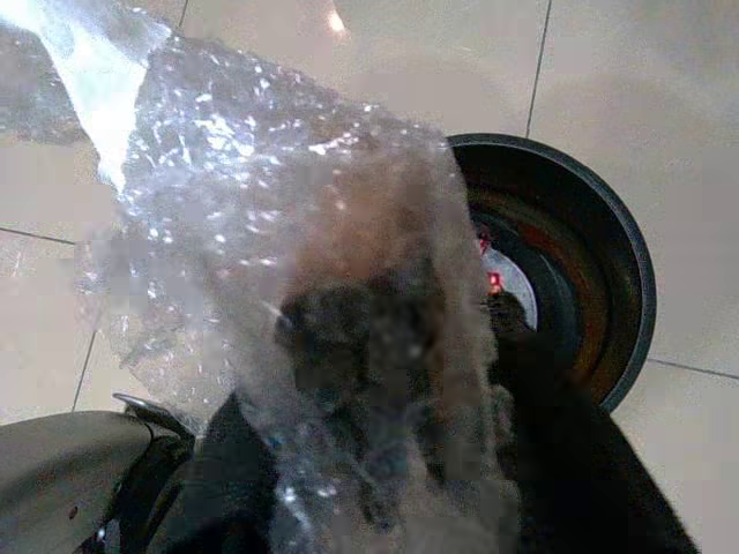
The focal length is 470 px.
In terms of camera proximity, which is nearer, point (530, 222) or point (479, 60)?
point (530, 222)

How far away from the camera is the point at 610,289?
1.395 ft

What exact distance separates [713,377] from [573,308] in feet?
0.608

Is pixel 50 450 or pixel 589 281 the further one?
pixel 589 281

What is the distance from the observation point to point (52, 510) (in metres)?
0.227

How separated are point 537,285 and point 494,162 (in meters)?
0.242

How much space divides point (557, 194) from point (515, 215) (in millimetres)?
94

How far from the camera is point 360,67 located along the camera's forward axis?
68.6cm

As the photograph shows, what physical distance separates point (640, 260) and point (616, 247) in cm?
2.9

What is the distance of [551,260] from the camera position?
0.530m

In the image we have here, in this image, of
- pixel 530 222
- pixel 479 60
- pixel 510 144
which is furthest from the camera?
pixel 479 60

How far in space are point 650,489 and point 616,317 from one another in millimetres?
402

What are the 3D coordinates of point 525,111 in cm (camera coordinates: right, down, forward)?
(21.3, -21.9, 63.2)

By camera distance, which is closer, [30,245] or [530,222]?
[530,222]

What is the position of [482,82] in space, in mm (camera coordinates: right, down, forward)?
(157, -265, 649)

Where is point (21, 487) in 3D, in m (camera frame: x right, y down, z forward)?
(-0.159, 0.098, 0.216)

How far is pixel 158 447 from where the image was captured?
30.4 centimetres

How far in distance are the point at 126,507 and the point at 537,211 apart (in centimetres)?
40.3

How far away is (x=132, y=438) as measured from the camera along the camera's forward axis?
11.36 inches

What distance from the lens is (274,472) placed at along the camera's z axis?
0.063 meters

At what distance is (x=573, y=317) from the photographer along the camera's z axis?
53.6cm

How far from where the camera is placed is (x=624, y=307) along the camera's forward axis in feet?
1.311

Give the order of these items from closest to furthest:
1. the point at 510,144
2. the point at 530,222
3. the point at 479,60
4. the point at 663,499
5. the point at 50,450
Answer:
the point at 663,499 < the point at 50,450 < the point at 510,144 < the point at 530,222 < the point at 479,60
